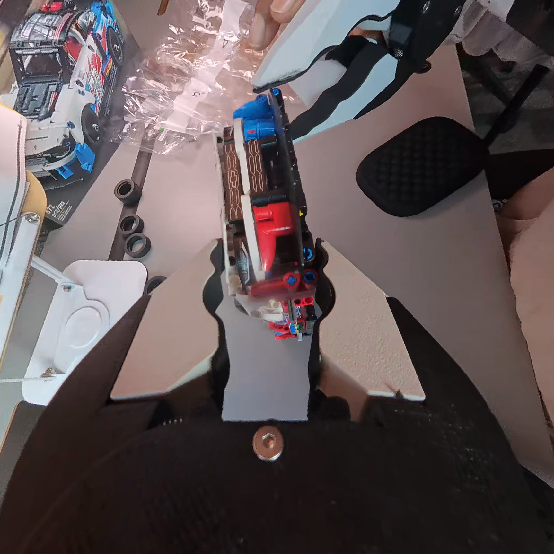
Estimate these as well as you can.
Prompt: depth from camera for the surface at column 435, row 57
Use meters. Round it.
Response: 0.47 m.

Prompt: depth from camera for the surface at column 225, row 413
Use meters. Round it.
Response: 0.35 m.

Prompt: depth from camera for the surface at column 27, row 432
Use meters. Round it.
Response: 0.38 m.

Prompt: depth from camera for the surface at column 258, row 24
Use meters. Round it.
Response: 0.14 m.

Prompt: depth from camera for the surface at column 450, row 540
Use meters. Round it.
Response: 0.04 m.

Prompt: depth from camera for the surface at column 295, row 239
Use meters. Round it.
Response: 0.11 m.

